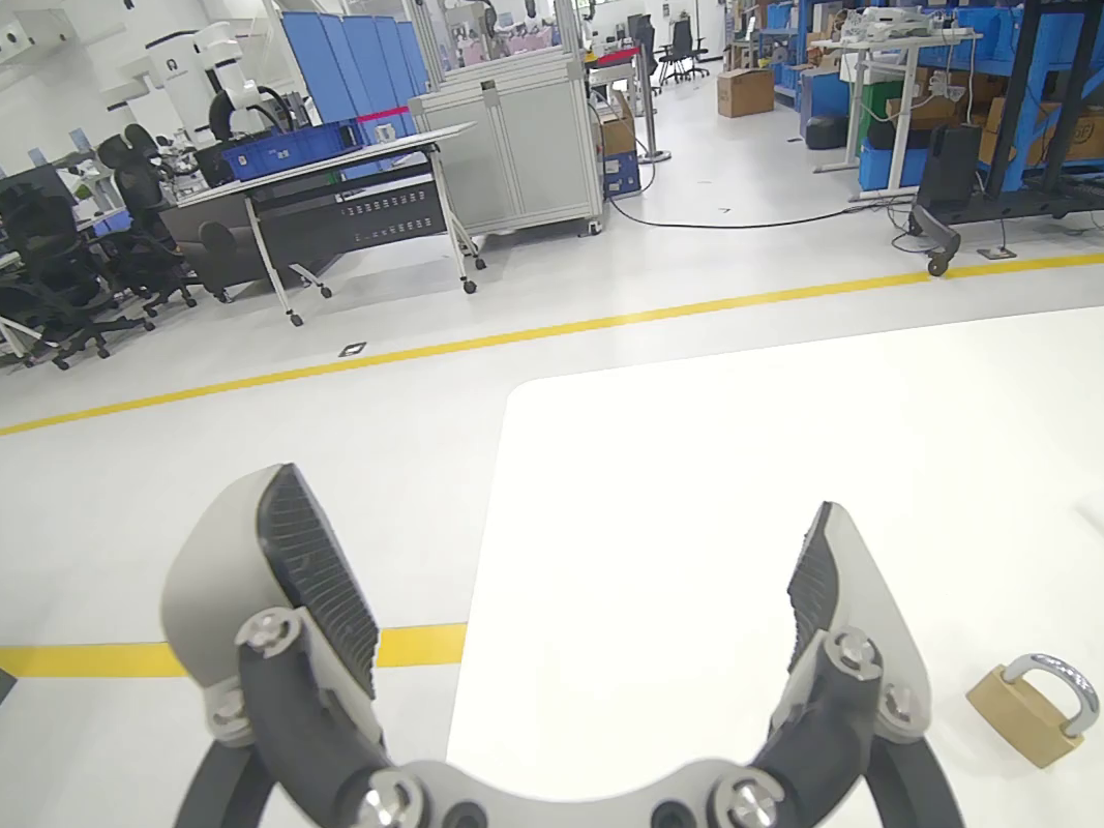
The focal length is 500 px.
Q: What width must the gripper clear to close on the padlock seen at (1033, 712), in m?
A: Just about 0.045 meters.
